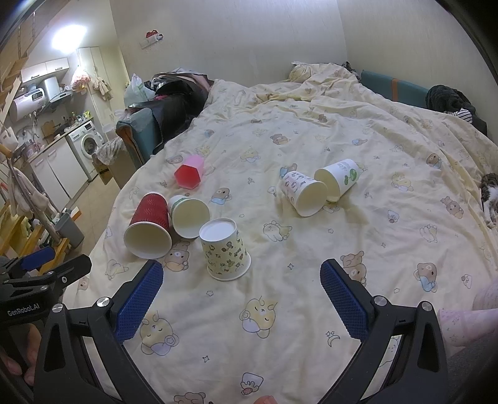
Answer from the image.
Q: Sorting by position in the frame with the lowest in the image listed first, which of the cartoon-print cup seen at <227, 255> or the pink cup seen at <189, 173> comes first?
A: the cartoon-print cup
Q: Ranking the objects by how close they appear to the image's bottom edge, closest first, does the cartoon-print cup seen at <227, 255> rank above the pink cup seen at <189, 173>?
A: yes
